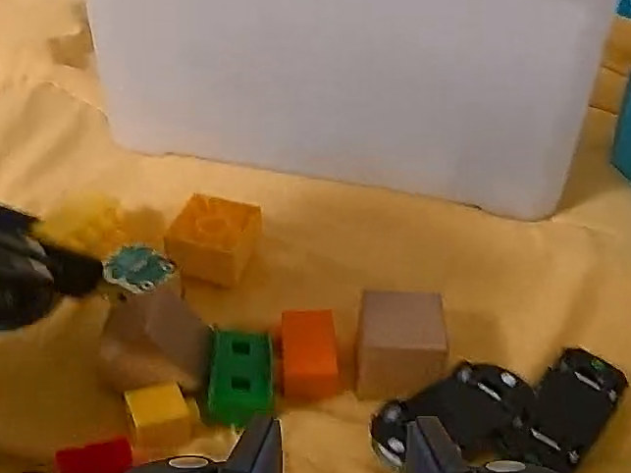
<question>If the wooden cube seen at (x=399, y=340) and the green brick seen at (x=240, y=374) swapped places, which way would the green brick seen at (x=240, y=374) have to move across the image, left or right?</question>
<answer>Right.</answer>
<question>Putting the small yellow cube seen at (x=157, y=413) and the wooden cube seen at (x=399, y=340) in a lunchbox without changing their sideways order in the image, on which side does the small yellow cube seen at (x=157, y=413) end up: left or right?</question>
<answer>Left.</answer>
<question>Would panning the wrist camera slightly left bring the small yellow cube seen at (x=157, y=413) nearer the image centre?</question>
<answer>Yes.</answer>
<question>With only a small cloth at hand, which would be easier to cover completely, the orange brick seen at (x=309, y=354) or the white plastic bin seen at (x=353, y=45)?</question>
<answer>The orange brick.</answer>
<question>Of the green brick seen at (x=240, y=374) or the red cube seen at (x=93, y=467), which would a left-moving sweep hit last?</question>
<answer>The red cube.</answer>
